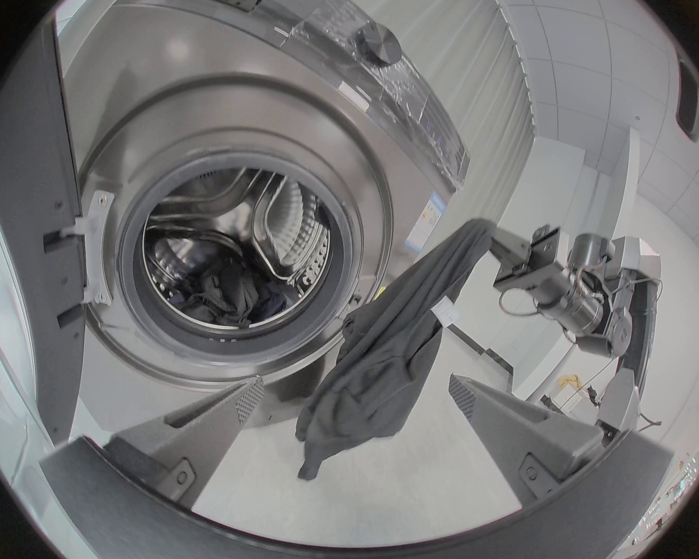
- true distance pixel 491,175 to pixel 486,203: 27.9 cm
- pixel 491,175 z distance from camera: 139.5 cm
- camera range to pixel 283,208: 50.0 cm
- pixel 404,177 z distance from camera: 27.2 cm
- depth reading for pixel 486,203: 158.9 cm
- depth of pixel 465,295: 219.0 cm
- depth to pixel 193,324: 28.1 cm
